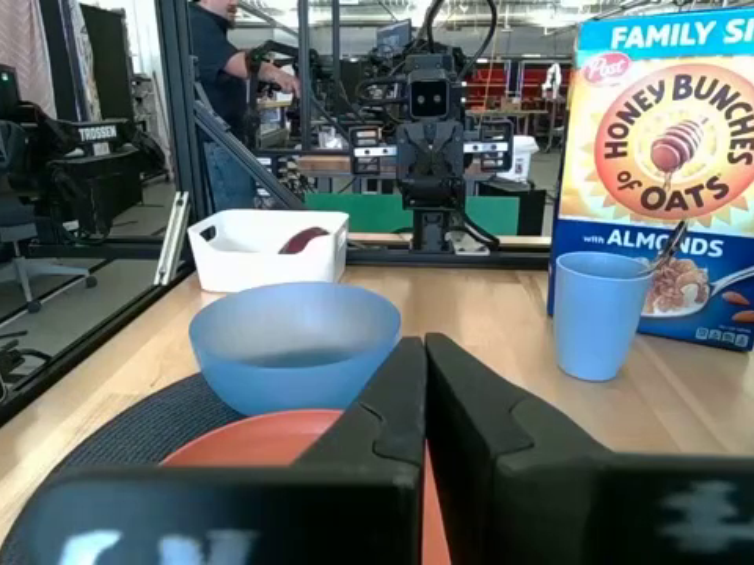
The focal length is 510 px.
Query: By how much should the gripper move forward to bring its tips level with the light blue plastic cup seen at (603,283) (m)?
Result: approximately 0.286 m
Query: Measure the sideways offset of the light blue plastic cup seen at (603,283) from the jaws. Give it in m.
Result: right 0.182 m
